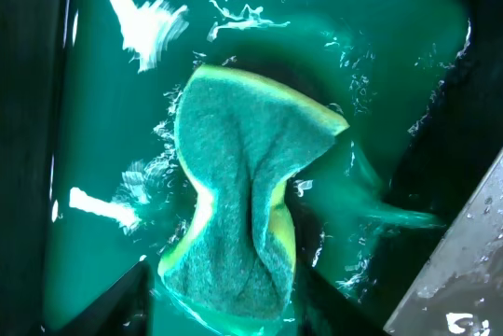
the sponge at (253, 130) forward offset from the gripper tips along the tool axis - 40 millimetres.
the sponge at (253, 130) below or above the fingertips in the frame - Above.
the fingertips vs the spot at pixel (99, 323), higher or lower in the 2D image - Higher.
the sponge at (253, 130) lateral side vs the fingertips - Right.
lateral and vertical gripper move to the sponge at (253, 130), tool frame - Right 12 millimetres and up 34 millimetres.
